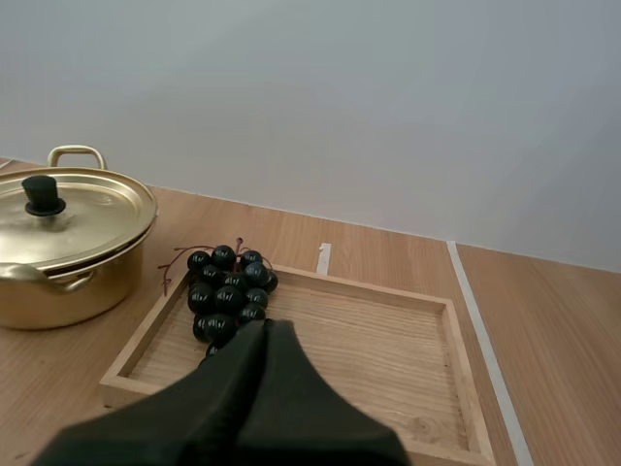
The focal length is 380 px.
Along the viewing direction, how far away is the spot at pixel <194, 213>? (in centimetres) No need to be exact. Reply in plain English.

In camera coordinates, the spot at pixel <194, 213> has a depth of 48cm.

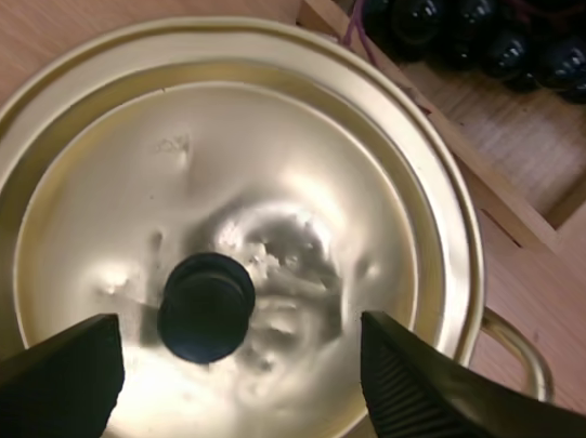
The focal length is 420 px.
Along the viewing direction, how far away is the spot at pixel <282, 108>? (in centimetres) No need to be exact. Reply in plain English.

In camera coordinates, the spot at pixel <282, 108> has a depth of 13cm.

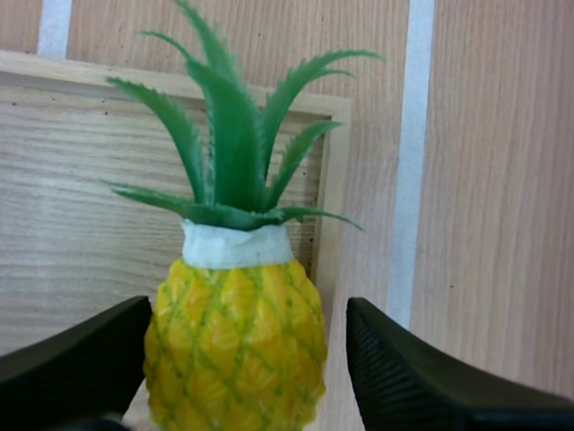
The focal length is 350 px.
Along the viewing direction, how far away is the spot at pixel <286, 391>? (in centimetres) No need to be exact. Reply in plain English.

In camera coordinates, the spot at pixel <286, 391> has a depth of 9cm.

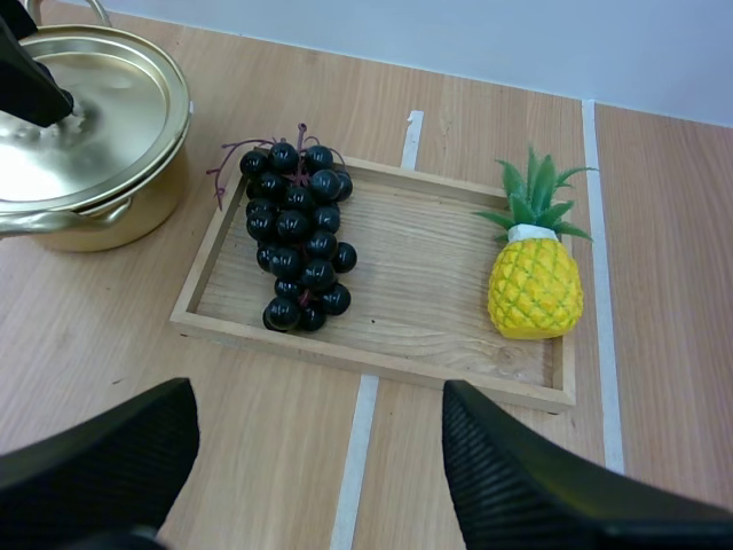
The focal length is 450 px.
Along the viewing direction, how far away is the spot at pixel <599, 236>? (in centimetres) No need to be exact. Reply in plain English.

In camera coordinates, the spot at pixel <599, 236> has a depth of 36cm.

